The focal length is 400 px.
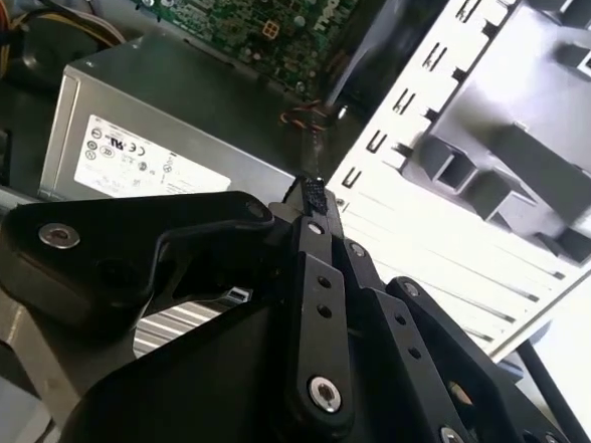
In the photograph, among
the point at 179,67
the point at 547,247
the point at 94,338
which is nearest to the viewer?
the point at 94,338

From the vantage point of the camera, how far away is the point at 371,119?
0.184 m

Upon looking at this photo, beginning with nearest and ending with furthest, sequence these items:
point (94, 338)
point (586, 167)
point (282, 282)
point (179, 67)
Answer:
point (94, 338), point (282, 282), point (179, 67), point (586, 167)

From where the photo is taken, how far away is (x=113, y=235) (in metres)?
0.077

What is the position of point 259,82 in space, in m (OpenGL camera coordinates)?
(-0.030, 0.117, -0.334)

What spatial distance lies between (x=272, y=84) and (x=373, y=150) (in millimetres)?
178

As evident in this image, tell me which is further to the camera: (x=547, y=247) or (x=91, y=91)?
(x=547, y=247)

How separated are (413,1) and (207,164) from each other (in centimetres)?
12.7

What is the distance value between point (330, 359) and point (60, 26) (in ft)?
1.191

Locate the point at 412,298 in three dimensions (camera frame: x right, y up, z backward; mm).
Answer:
(32, -21, -107)

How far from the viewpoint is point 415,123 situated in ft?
1.180

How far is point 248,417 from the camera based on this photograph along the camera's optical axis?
0.062m

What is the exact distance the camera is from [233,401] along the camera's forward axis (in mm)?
63

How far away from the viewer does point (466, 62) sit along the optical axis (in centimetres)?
33.0

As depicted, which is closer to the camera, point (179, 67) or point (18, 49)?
point (179, 67)

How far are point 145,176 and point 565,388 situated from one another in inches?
88.85

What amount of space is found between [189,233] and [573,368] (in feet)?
7.262

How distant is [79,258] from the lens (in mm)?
69

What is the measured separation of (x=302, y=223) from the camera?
0.117 meters

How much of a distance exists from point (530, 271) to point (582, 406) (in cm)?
200.8

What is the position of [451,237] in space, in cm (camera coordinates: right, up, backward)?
(16.8, -1.7, -42.6)

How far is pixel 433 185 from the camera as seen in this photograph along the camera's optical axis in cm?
38.5

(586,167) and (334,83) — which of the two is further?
(586,167)
